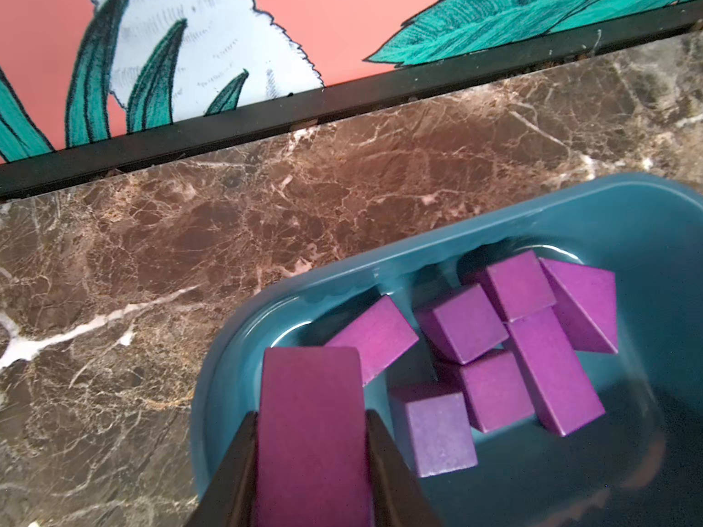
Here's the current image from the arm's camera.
The purple wooden brick @ (336,501) sideways from the fingers: how far (mm)? Tell me briefly.
It comes to 6 mm to the right.
What's the camera's distance to the purple wooden brick @ (336,501) (mm)? Tell me briefly.
Roughly 73 mm.
